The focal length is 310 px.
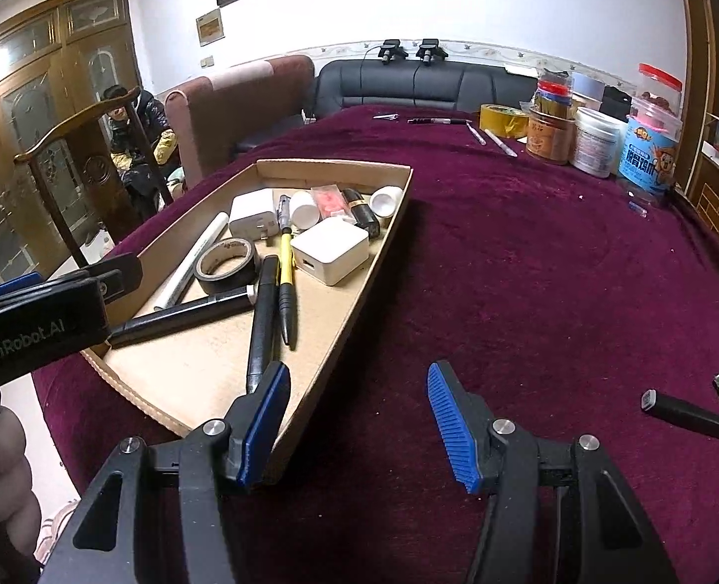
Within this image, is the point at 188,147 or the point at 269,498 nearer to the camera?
the point at 269,498

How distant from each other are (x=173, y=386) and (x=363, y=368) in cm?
12.7

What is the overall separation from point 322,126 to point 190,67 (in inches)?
92.16

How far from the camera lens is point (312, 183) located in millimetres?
338

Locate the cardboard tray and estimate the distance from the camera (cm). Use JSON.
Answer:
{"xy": [367, 279], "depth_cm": 18.4}

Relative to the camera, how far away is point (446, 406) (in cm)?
9.4

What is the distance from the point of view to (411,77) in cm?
119.5

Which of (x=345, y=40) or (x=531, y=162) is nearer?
(x=531, y=162)

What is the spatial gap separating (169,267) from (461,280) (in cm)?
26.2

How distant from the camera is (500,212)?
0.291 m

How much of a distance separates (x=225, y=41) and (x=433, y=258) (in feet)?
7.945

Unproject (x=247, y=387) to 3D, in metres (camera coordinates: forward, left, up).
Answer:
(0.159, 0.063, -0.054)

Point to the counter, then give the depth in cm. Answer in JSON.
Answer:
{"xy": [522, 285], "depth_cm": 21.6}

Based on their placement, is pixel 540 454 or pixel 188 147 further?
pixel 188 147

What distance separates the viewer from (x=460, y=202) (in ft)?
1.015

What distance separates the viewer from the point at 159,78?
1.855m

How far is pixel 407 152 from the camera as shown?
1.380 feet

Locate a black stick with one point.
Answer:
(692, 417)

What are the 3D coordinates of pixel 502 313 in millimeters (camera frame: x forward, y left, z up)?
(200, -101, -15)

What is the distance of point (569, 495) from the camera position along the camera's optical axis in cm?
5.2
